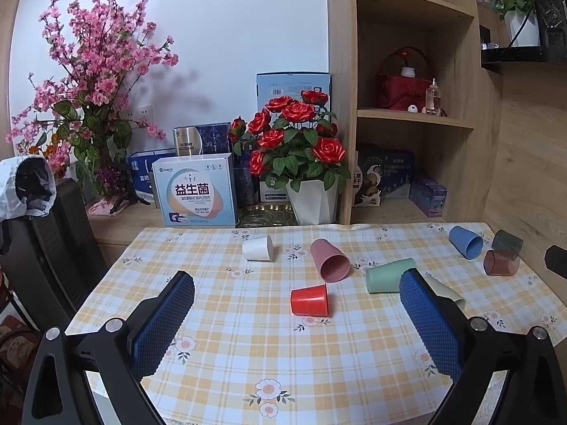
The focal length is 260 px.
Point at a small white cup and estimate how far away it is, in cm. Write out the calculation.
Pixel: (259, 249)
Opposite edges: (242, 248), (272, 248)
Size in pixels = 272 - 242 = 30 px
True size ~ 7.6 cm
Distance from the camera = focal length * true size / size in pixels = 260 * 7.6 / 30 = 65.9 cm
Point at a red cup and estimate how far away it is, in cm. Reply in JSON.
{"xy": [307, 301], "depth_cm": 43.6}
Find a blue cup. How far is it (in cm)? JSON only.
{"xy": [468, 243], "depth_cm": 56.9}
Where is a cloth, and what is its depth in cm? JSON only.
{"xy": [242, 367], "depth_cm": 34.6}
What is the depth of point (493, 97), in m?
0.600
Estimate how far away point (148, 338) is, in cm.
6.7
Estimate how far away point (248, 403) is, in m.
0.282
